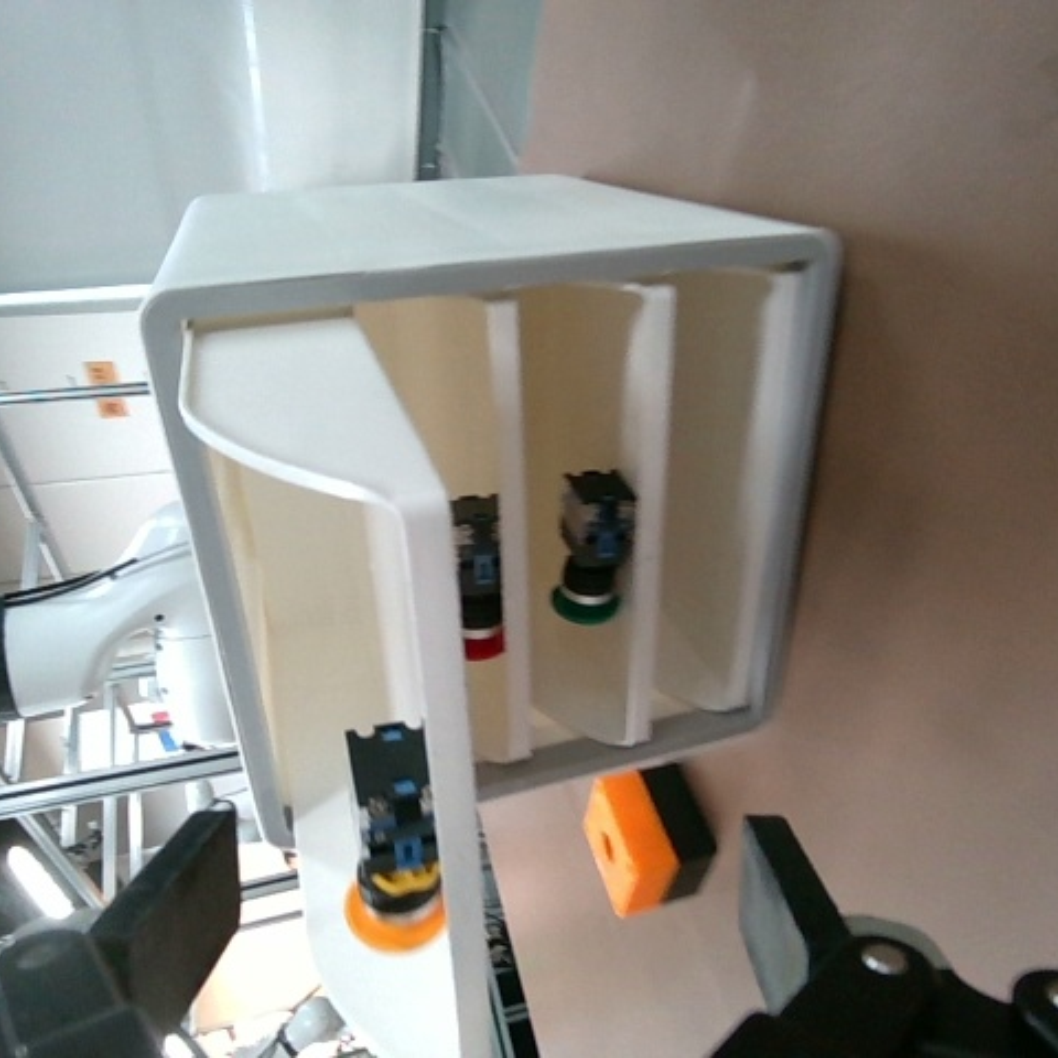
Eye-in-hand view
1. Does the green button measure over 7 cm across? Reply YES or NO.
NO
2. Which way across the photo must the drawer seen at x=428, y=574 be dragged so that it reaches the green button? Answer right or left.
right
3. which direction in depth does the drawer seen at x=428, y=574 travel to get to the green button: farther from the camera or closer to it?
farther
